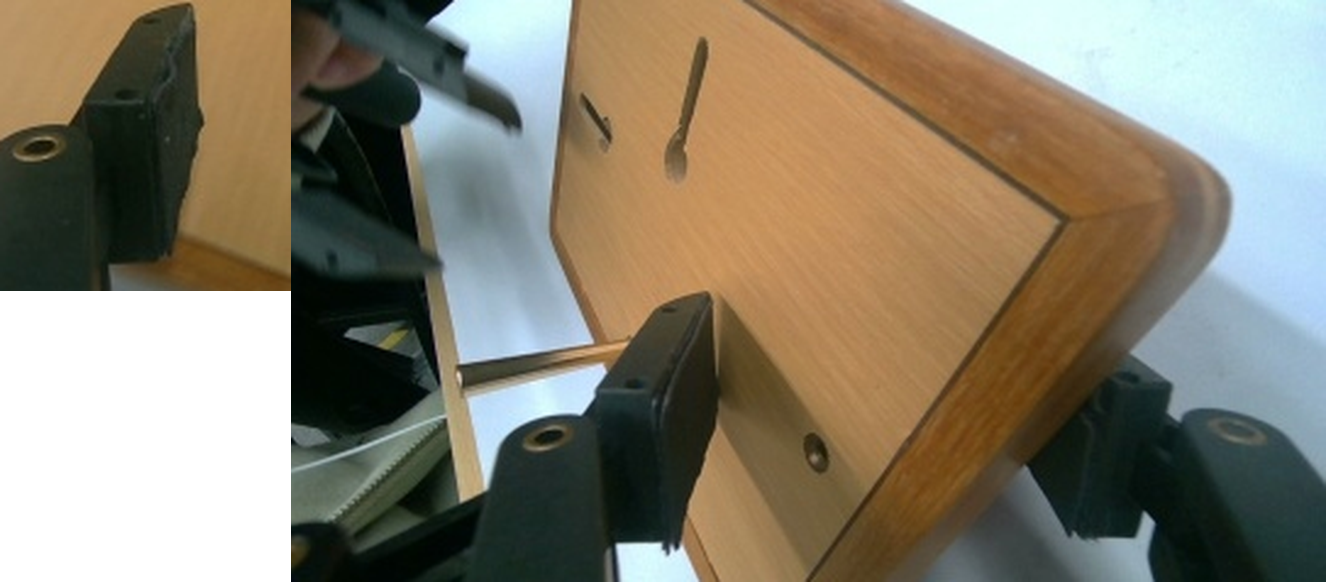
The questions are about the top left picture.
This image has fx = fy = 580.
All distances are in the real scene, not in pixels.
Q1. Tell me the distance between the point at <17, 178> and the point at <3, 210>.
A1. about 0.6cm

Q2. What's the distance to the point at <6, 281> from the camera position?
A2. about 6.0cm

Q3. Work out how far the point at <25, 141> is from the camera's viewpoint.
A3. about 8.1cm

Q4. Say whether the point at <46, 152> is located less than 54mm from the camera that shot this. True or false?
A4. false

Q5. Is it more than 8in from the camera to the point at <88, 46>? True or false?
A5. false

